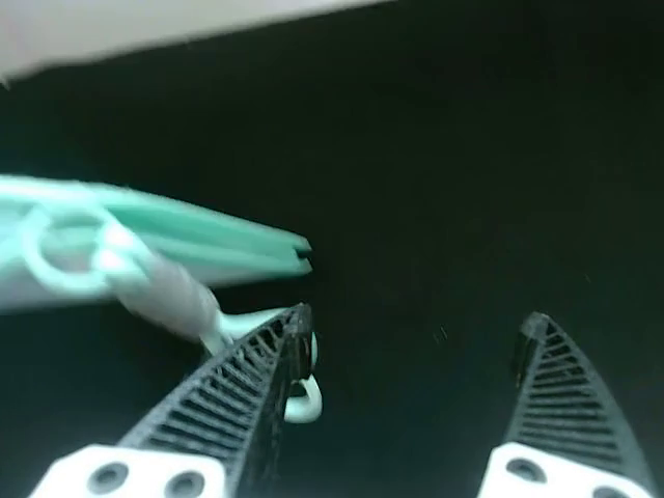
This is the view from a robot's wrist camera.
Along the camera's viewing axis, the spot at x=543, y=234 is 29.1 centimeters out.
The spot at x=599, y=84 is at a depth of 31.6 centimeters.
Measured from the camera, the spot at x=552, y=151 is 30.8 centimeters away.
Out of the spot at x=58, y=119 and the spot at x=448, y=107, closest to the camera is the spot at x=448, y=107.
